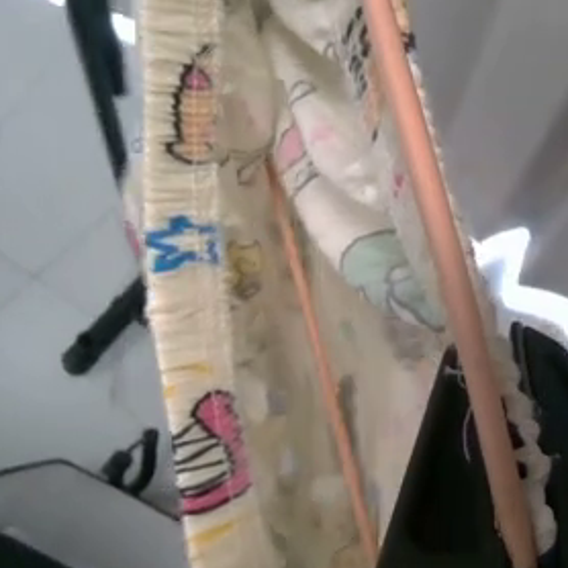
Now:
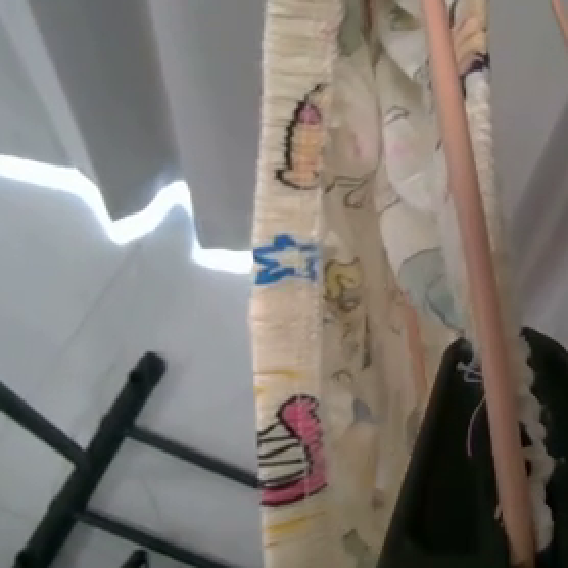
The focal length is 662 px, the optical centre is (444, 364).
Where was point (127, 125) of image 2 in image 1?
out of view
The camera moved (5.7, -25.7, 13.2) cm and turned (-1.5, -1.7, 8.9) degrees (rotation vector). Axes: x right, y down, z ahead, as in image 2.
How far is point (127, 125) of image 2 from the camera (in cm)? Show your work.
Match in image 1: out of view, so can't triangulate
Estimated depth: about 94.4 cm
